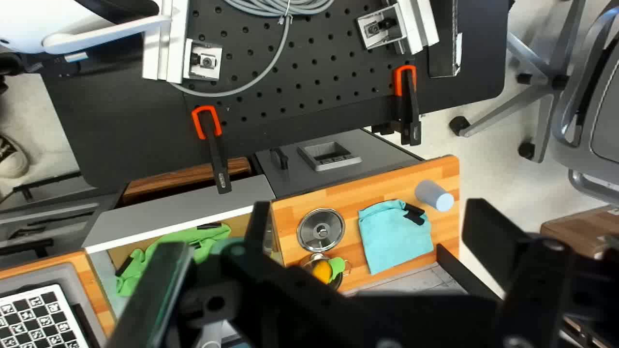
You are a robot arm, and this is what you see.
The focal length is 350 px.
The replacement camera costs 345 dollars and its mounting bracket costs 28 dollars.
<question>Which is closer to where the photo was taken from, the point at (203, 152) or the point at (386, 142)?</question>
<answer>point at (203, 152)</answer>
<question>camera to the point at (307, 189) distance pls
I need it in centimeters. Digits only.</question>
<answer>71.4</answer>
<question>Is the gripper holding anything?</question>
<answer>No, the gripper doesn't appear to be holding anything.</answer>
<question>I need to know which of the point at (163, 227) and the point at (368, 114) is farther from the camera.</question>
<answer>point at (163, 227)</answer>
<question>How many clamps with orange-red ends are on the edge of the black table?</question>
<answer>Two</answer>
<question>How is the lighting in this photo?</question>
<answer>The scene is brightly lit, with the pale floor looking close to washed out.</answer>
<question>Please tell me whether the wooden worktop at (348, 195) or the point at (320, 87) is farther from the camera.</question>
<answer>wooden worktop at (348, 195)</answer>
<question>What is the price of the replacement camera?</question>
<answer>345 dollars</answer>
